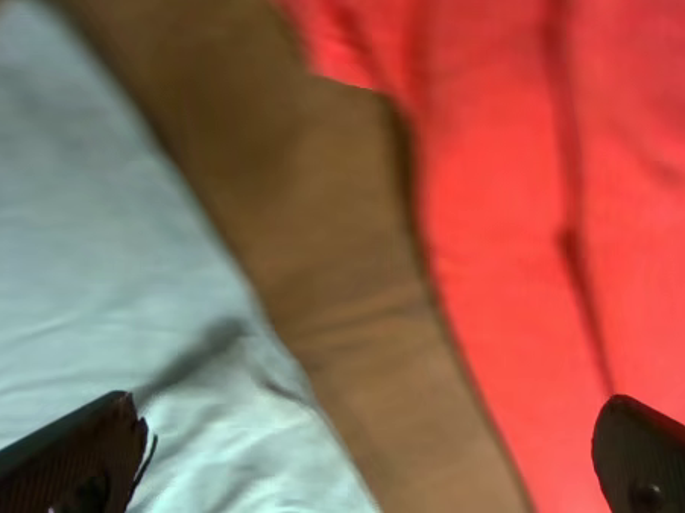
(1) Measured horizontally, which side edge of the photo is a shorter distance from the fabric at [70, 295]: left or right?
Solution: Left
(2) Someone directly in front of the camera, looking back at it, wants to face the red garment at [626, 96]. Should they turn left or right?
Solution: Left
